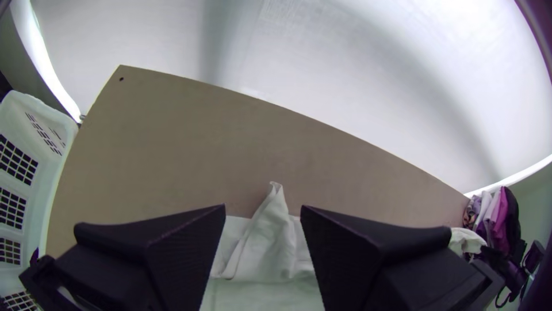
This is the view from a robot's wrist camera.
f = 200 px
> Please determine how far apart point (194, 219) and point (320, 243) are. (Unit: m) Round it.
0.06 m
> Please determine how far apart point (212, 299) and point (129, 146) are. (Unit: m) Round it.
0.19 m
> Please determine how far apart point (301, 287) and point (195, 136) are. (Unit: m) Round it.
0.21 m
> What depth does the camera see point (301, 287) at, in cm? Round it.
19 cm
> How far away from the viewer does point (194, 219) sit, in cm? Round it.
7 cm
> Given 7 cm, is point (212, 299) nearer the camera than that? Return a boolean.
false
